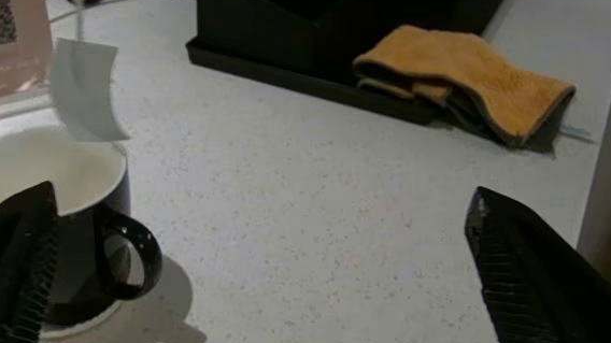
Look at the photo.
- Need depth of pixel 40,215 from the camera. Tell me briefly.
- Looks like 0.117 metres.
- So is pixel 312,210 further from the camera than 0.32 metres, would you say?
- yes
- how far behind pixel 150,213, depth-wise, is pixel 458,51? Tell me briefly.
- Around 0.149 metres, I think.
- What's the z-distance of pixel 522,266 from the camera? Tell me briefly.
- 0.116 metres from the camera.
- Judging from the image, how far is pixel 454,113 from pixel 458,51? Tell me briefly.
- Straight line: 0.075 metres.
- Depth estimate for pixel 454,113, please. Answer in a sentence.
- It's roughly 0.593 metres from the lens.
- Tell me the distance from the camera to pixel 225,201. Answer in a sentence.
- The camera is 0.507 metres from pixel 225,201.
